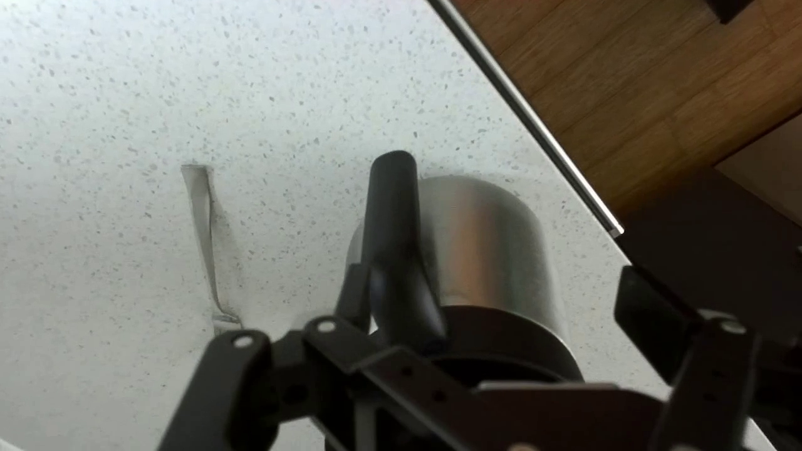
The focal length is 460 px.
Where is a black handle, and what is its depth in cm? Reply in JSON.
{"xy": [405, 307], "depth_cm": 19.2}
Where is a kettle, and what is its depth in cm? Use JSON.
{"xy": [447, 246], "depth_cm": 26.9}
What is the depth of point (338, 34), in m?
0.29
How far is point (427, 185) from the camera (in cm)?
32.0
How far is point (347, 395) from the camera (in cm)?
10.2
